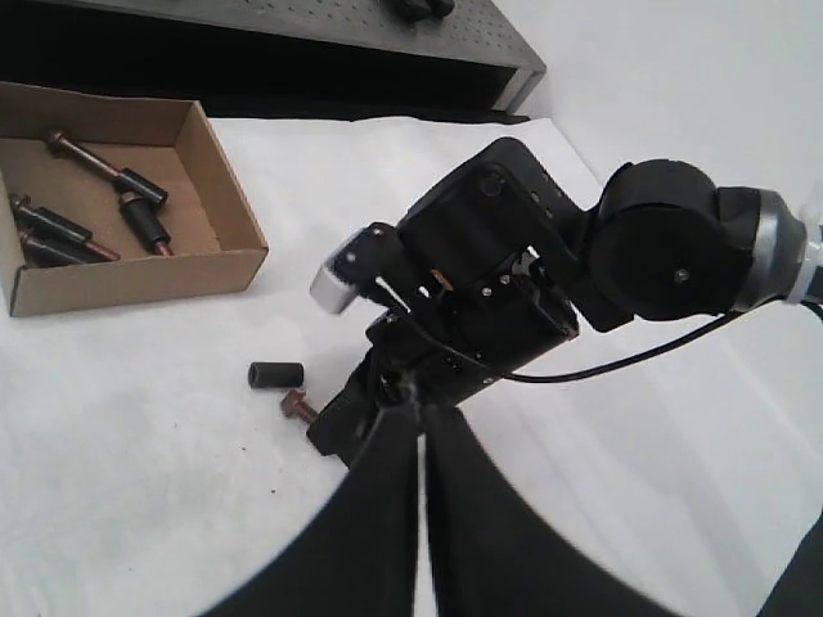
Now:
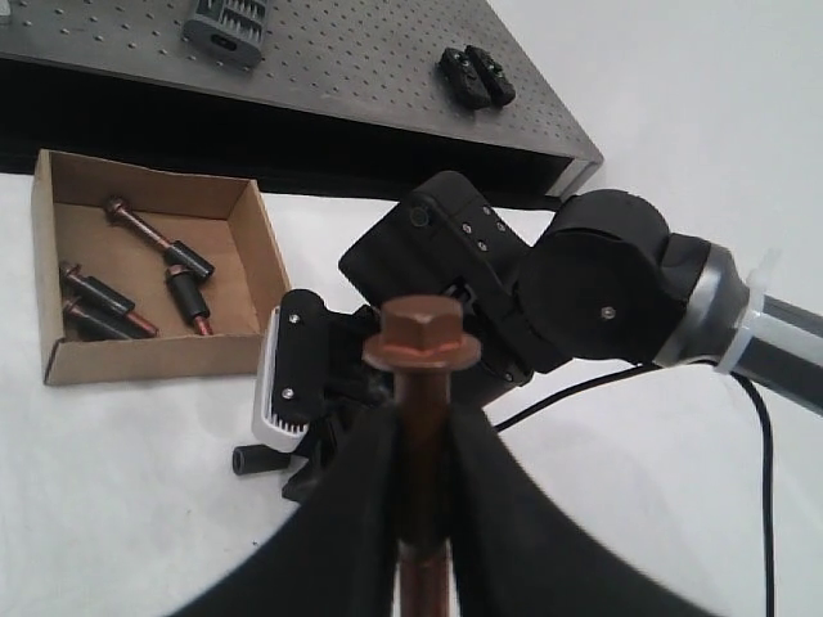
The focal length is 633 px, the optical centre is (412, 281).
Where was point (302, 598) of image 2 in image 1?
on the gripper
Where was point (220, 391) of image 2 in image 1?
[191, 312]
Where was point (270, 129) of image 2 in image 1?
[207, 50]
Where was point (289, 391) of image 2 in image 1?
moved
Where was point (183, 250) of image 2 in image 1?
[133, 177]
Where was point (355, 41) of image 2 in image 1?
out of view
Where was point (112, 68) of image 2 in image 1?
out of view
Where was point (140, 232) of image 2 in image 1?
[86, 161]
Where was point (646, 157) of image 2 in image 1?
[587, 61]
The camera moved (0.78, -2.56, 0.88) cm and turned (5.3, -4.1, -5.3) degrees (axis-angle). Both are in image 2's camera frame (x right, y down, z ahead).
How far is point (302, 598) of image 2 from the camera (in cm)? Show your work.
In image 1: it moves with the camera, so can't triangulate
Estimated depth ≈ 6.2 cm
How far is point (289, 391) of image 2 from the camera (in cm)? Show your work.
In image 1: it moved, so can't triangulate
Estimated depth ≈ 29.2 cm
